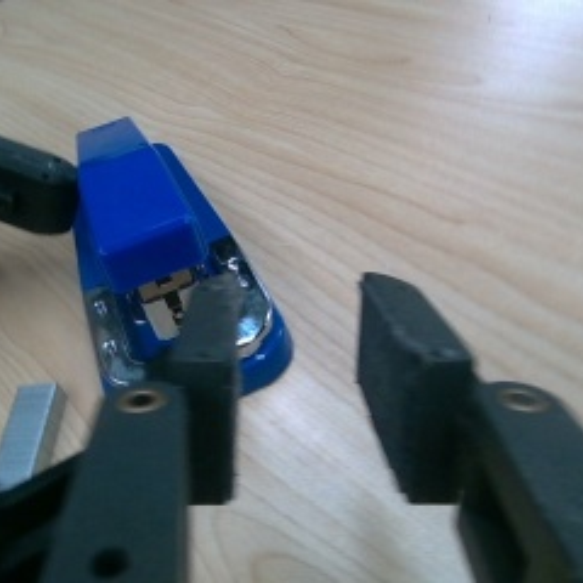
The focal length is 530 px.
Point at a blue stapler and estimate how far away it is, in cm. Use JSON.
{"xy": [154, 239], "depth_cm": 11.8}
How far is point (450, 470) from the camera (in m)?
0.079
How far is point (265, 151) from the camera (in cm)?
23.8
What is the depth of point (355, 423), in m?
0.143
